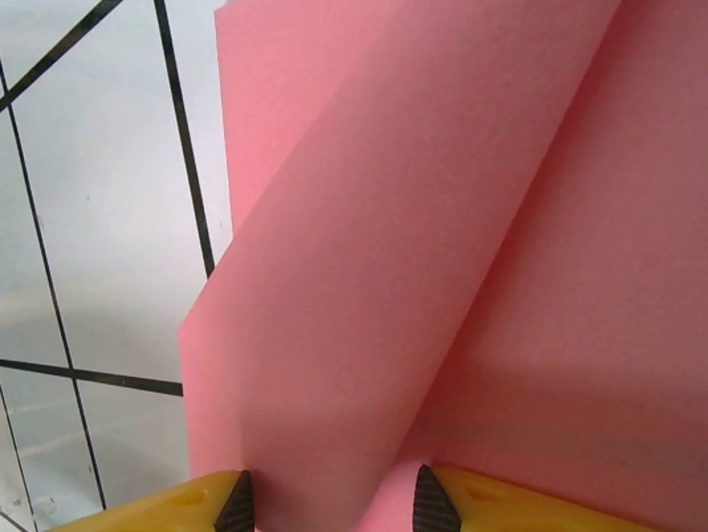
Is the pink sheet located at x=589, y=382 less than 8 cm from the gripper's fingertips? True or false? True
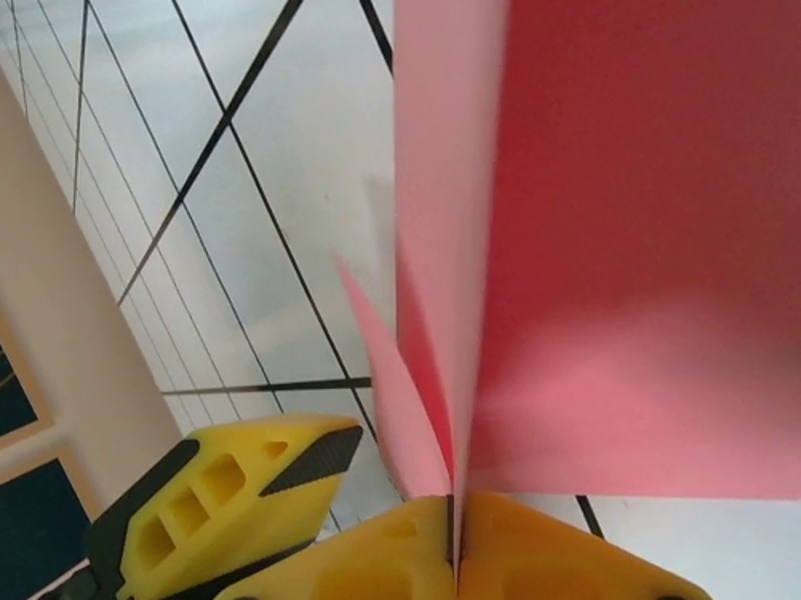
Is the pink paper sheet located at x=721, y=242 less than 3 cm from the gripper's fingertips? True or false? False
